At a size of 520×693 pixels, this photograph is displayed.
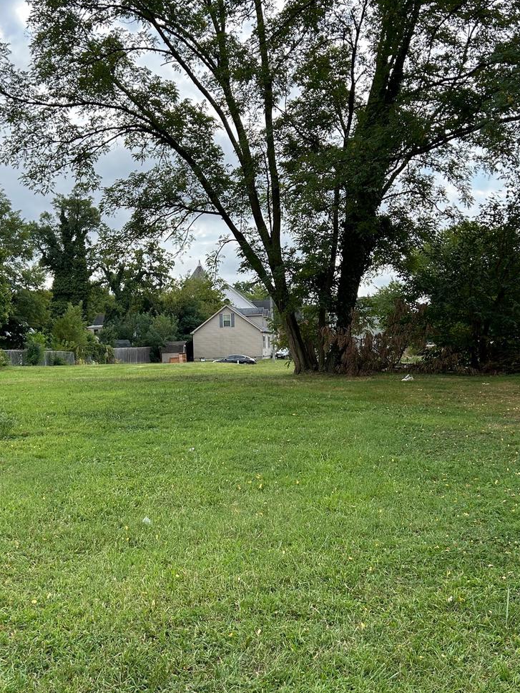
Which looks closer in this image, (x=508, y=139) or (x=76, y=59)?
(x=508, y=139)

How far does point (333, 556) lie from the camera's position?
9.73 feet

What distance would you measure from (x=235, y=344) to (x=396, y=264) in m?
31.0

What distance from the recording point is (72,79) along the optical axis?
12.7 meters

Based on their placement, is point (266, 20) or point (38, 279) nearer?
point (266, 20)

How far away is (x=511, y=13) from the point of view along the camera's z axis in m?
12.4

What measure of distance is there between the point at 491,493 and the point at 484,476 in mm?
471

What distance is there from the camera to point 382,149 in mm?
10275

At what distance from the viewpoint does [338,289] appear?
14.3 meters

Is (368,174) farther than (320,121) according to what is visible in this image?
No

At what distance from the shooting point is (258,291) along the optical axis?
14783mm

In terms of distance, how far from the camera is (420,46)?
43.4ft

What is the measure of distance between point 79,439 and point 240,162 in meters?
9.69

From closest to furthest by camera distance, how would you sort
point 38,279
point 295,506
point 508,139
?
point 295,506 → point 508,139 → point 38,279

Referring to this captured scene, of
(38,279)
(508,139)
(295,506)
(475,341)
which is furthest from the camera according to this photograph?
(38,279)

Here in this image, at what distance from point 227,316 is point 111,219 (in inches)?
1222

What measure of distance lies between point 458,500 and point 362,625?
6.29ft

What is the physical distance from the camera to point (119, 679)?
6.37ft

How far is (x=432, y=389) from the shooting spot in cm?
1072

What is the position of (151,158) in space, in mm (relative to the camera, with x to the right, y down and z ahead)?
(-2855, -4909, 14086)

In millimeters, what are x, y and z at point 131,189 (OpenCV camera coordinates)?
(-3249, -3973, 13609)

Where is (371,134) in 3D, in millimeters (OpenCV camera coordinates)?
(2136, -4096, 10567)

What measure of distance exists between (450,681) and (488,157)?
38.2ft
